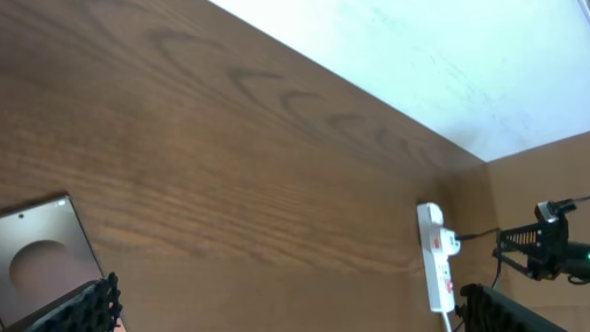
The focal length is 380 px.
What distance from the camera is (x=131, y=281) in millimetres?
357

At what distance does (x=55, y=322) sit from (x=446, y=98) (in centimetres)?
82.8

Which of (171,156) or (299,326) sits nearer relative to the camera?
(171,156)

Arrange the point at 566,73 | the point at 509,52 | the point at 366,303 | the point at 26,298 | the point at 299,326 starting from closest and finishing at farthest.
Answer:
the point at 26,298 < the point at 299,326 < the point at 366,303 < the point at 509,52 < the point at 566,73

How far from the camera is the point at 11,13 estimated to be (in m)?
0.352

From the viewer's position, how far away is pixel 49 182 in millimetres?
334

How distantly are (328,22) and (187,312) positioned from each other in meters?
0.449

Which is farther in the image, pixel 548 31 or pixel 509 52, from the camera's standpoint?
pixel 509 52

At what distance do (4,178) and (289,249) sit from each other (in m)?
0.319

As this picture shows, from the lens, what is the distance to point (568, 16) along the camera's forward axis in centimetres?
58.0

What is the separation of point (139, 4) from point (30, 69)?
0.156 m

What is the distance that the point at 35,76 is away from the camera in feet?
1.151

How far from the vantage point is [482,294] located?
0.086m

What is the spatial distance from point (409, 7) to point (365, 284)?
42.6 cm

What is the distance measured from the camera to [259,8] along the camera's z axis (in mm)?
550

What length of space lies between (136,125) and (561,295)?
3.375ft

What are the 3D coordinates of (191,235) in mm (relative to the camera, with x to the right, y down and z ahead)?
(-113, 76, 413)

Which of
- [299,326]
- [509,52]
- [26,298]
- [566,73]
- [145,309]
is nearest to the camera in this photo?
[26,298]

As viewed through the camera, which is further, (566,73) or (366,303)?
(566,73)

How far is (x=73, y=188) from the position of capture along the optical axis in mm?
346

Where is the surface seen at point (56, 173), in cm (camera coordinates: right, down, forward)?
(-21.5, 0.7, 34.0)

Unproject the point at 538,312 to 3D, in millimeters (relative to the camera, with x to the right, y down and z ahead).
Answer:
(611, 369, 926)

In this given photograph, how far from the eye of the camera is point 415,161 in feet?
2.691
